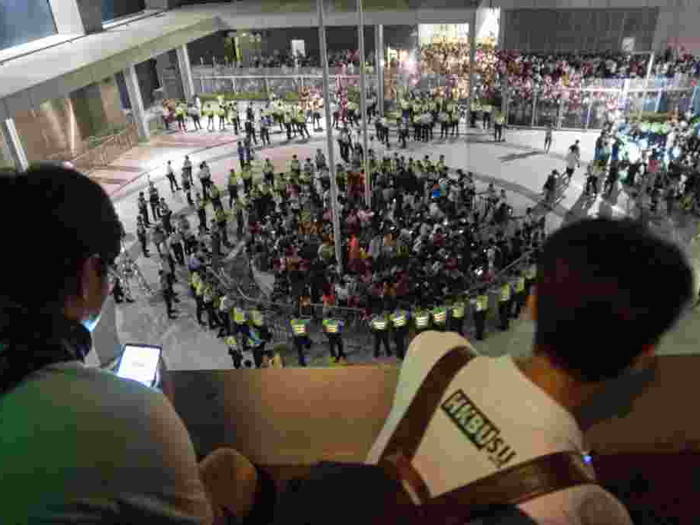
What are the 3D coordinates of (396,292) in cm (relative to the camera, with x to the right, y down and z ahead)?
(90, 58, 1067)

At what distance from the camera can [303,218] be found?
48.7 feet

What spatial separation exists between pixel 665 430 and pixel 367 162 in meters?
11.1

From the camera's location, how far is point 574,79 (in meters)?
21.9

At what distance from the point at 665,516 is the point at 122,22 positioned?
31581 millimetres

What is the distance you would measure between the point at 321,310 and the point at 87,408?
10.4m

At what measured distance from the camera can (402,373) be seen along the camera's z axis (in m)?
1.57

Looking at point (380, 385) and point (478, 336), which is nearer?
point (380, 385)

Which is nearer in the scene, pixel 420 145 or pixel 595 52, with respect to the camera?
pixel 420 145

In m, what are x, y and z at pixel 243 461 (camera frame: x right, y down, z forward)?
(-0.30, 0.55, 1.54)

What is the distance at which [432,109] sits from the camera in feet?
71.6

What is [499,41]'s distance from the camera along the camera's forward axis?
28.9 meters

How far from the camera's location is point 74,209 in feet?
3.97

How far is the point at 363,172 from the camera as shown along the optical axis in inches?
647

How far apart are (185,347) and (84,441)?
1096cm

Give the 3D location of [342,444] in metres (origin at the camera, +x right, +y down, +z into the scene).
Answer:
(-0.03, 0.76, 2.30)

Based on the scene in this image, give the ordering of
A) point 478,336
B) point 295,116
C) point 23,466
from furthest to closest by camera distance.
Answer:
1. point 295,116
2. point 478,336
3. point 23,466

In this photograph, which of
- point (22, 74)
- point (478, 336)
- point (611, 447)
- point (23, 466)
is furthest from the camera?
point (22, 74)

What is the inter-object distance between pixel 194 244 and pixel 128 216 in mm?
5068

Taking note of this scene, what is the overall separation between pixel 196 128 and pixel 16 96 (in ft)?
32.3

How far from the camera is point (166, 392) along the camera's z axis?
265 centimetres

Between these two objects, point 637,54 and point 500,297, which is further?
point 637,54

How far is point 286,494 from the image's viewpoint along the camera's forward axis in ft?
3.80
